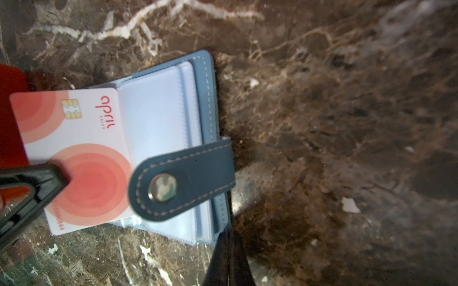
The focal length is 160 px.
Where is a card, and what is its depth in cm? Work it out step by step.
Position in the image: (69, 122)
Endpoints: (62, 90), (96, 224)
Size in the image = sqrt((96 - 62)**2 + (224 - 90)**2) = 138 px
Physical size ~ 8.7 cm
Distance = focal length * physical size / size in the image = 160 * 8.7 / 138 = 10.1 cm
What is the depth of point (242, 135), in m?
0.09
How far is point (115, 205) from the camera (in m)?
0.12
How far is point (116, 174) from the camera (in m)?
0.11
